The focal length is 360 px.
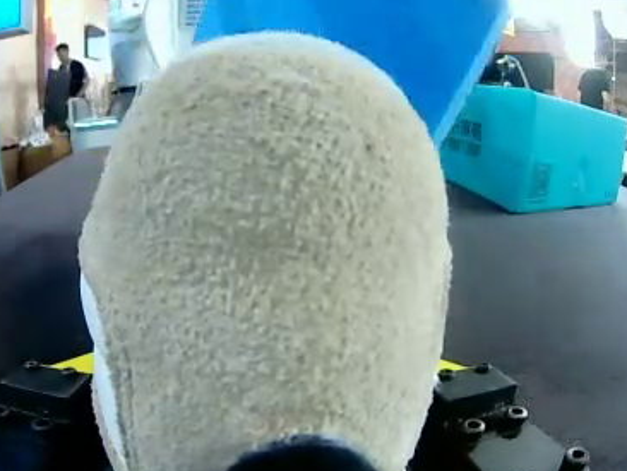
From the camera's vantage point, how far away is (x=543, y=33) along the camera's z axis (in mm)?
4326

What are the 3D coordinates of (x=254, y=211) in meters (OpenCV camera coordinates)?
(-0.008, -0.003, 0.047)

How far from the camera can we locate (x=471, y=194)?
44.1 cm

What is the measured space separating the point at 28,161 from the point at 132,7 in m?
0.930

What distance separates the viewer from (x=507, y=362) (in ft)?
0.525

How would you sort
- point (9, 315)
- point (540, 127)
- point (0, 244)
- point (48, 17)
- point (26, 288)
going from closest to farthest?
point (9, 315), point (26, 288), point (0, 244), point (540, 127), point (48, 17)

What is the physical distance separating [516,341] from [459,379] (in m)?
0.122

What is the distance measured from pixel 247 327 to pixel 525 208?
42.2cm

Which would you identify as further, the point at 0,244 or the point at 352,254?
the point at 0,244

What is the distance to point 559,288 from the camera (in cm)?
22.6

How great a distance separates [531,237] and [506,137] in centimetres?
13.0

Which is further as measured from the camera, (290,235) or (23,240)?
(23,240)

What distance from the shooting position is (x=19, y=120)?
2.833 m

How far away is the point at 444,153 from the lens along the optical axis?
499 millimetres

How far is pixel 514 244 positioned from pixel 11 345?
0.386 m

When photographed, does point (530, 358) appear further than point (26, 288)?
No

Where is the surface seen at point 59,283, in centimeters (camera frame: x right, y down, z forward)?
(-16.9, 3.5, 19.7)

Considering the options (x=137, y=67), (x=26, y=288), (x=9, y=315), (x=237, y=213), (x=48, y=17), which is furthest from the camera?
(x=48, y=17)

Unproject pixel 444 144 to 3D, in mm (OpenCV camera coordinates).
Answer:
(196, -129, 495)

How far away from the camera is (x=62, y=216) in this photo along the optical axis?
1.014ft

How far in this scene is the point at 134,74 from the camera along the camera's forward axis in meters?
1.612

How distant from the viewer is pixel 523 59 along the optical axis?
4.790 metres

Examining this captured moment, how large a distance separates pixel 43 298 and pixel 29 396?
15.9 centimetres
